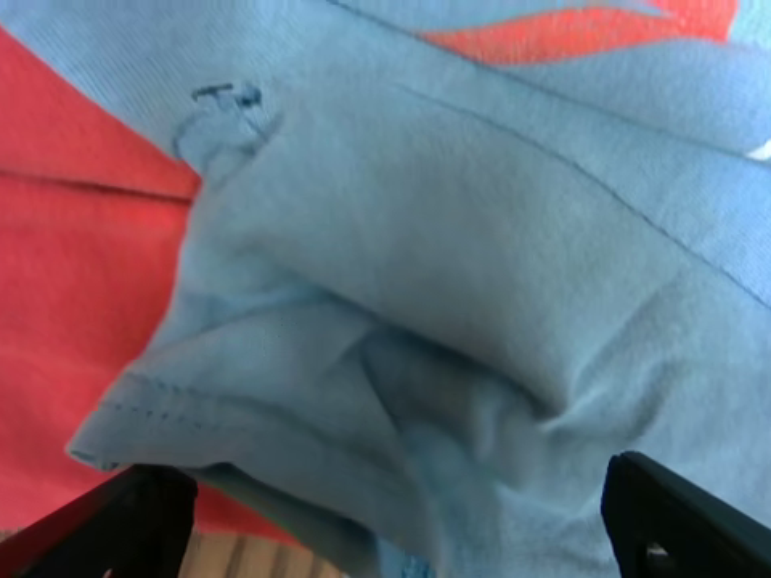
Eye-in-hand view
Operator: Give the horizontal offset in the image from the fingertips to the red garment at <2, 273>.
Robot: 3.2 in to the left.
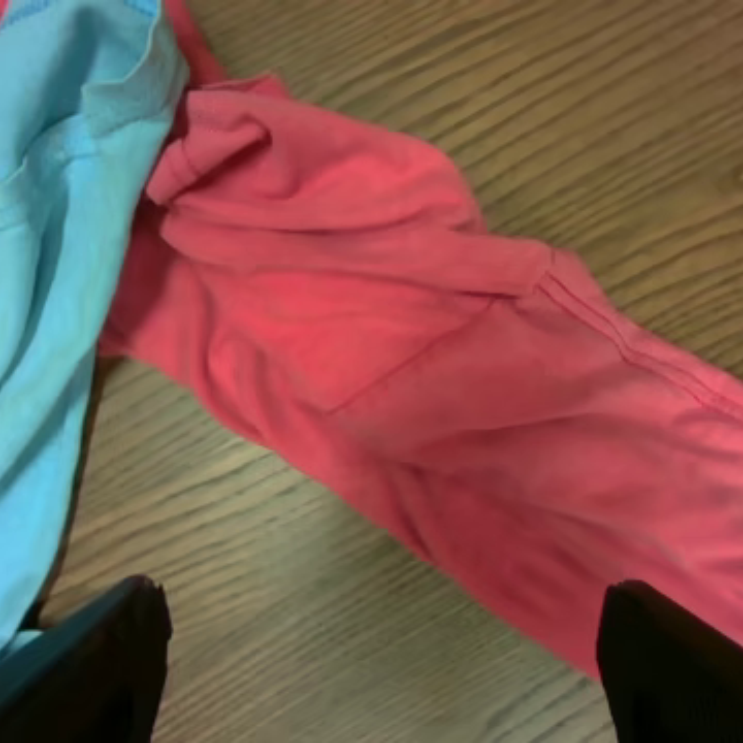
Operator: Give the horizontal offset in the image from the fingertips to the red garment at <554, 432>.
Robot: 3.0 in to the right.
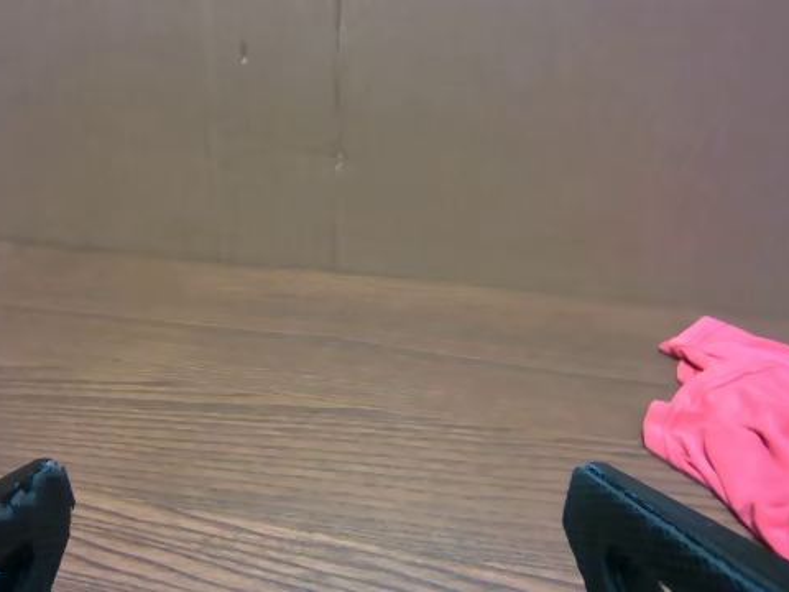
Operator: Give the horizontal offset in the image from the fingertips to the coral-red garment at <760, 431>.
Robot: 12.0 in to the right.
